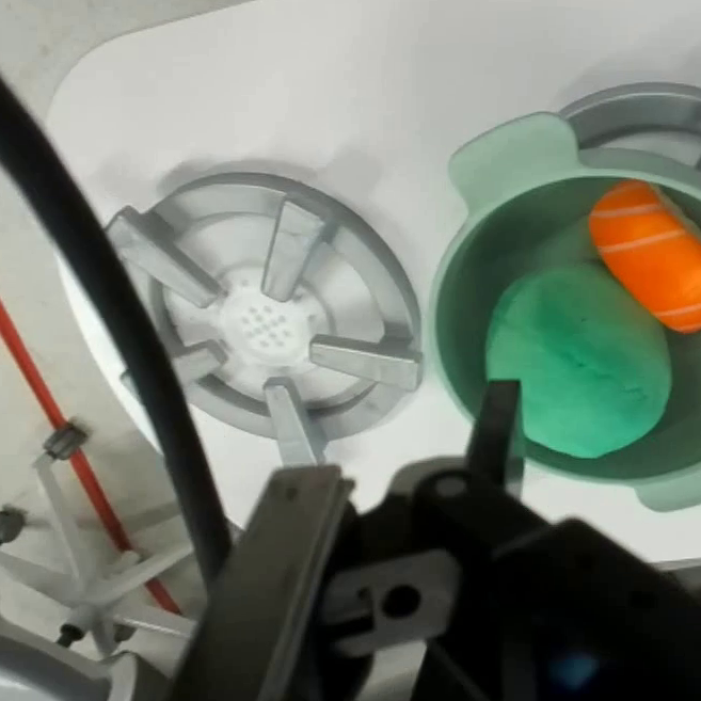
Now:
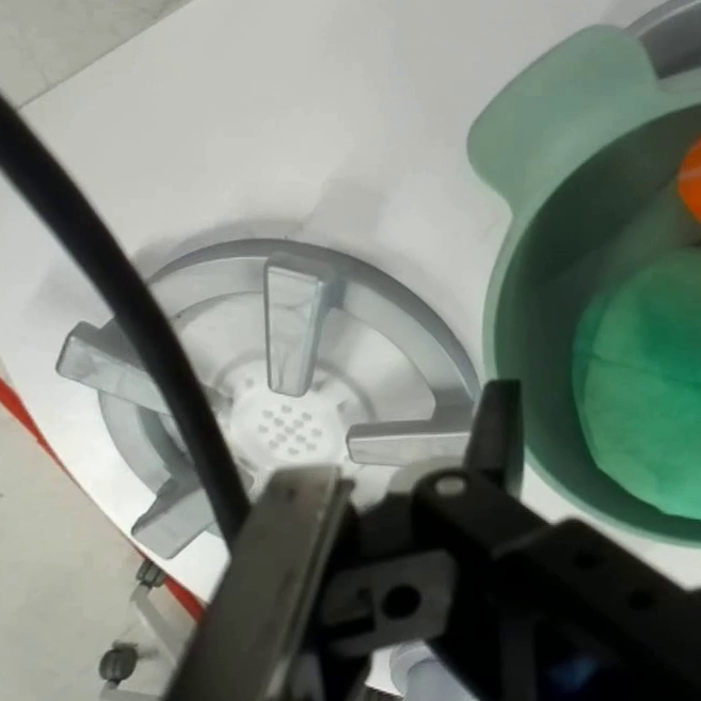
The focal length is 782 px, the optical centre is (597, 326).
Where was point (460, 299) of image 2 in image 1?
[419, 257]
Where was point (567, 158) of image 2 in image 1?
[510, 188]
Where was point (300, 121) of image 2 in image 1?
[333, 99]
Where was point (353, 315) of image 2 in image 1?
[337, 251]
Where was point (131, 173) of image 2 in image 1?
[194, 104]
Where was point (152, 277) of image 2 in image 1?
[188, 185]
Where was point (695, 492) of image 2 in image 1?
[548, 426]
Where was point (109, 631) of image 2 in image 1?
[1, 492]
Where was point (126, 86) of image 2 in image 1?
[209, 42]
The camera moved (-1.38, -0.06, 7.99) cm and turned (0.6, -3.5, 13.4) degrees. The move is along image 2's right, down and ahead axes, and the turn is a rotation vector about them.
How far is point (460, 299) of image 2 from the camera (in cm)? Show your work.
Match in image 1: (419, 257)
Lens distortion: small
Without the rotation = (419, 257) rotated by (-0.6, 3.5, -13.4) degrees = (458, 303)
Disparity in y = 303 − 299 = 4 px, too small to triangulate
Depth ≈ 25.3 cm
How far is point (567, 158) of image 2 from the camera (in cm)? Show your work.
Match in image 1: (510, 188)
Lens distortion: small
Without the rotation = (510, 188) rotated by (-0.6, 3.5, -13.4) degrees = (529, 215)
Disparity in y = 215 − 158 = 57 px
Pixels from centre = 215 − 326 = -111 px
Depth = (focal length × move down − pixels from centre × move ahead) ÷ disparity = (782 × (-0.06) − (-111) × 7.99) ÷ 57 = (-46.92 − (-886.89)) ÷ 57 = 839.97 ÷ 57 = 14.7 cm
